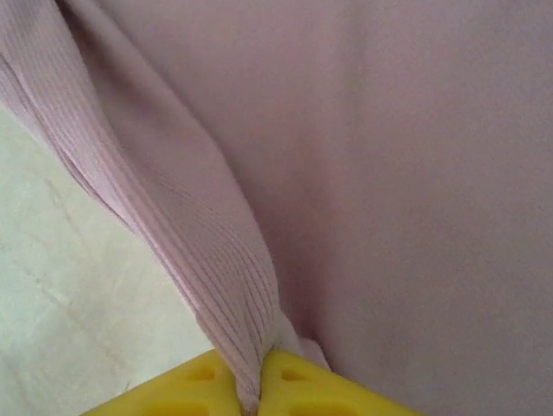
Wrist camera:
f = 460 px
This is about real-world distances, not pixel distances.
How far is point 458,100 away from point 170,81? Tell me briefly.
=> 93 millimeters
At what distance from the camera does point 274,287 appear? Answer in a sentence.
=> It's about 96 millimeters away.
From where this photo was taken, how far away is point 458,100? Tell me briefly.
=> About 132 millimeters.
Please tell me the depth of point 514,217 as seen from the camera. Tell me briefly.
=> Looks like 130 millimeters.
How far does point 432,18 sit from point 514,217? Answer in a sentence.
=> I'd say 60 millimeters.
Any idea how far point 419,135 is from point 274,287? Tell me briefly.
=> Roughly 69 millimeters in a straight line.
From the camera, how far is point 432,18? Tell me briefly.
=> 133 millimeters, roughly.
